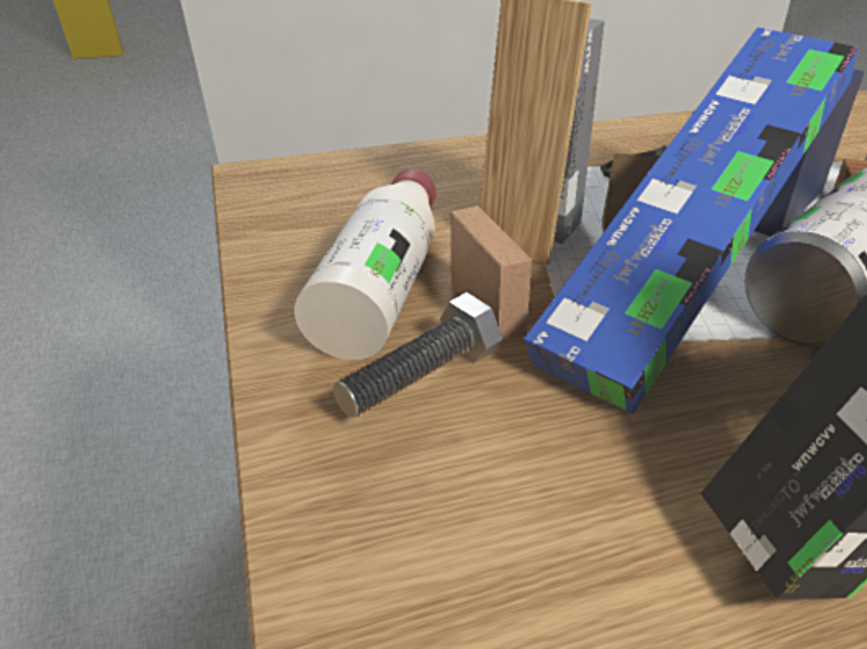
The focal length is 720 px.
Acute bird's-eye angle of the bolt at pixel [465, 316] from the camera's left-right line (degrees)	41°
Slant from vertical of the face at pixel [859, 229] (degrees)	73°
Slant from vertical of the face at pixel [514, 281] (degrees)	0°
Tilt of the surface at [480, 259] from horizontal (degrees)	89°
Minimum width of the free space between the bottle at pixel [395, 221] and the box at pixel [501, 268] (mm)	15 mm
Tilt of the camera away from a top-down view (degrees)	53°
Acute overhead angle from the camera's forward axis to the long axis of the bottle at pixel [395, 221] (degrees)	15°
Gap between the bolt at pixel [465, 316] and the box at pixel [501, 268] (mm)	9 mm
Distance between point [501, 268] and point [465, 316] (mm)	30 mm
